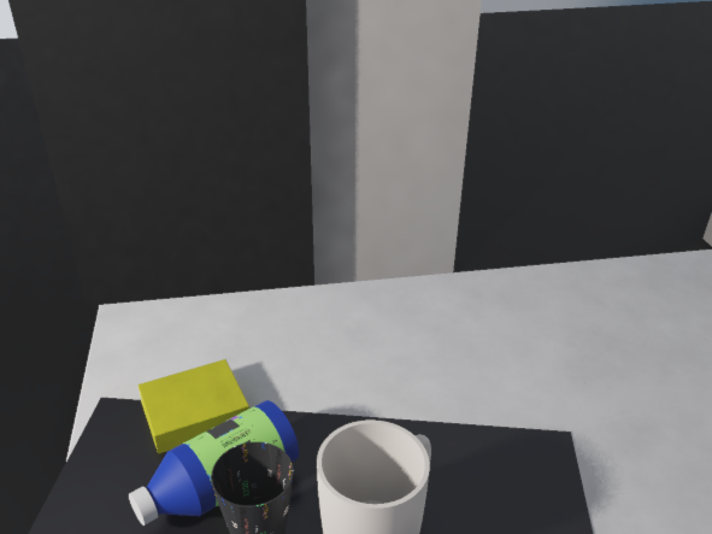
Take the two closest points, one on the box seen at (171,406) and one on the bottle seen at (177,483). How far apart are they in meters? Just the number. 0.020
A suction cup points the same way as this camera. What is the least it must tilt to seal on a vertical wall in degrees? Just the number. 34
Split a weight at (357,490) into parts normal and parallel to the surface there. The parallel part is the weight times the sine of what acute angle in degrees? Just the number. 86
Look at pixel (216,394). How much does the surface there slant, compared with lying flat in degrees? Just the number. 0
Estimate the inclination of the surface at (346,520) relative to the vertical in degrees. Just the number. 1
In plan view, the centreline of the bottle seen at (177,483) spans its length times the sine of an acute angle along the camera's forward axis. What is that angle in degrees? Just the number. 39
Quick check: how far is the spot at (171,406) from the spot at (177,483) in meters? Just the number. 0.126
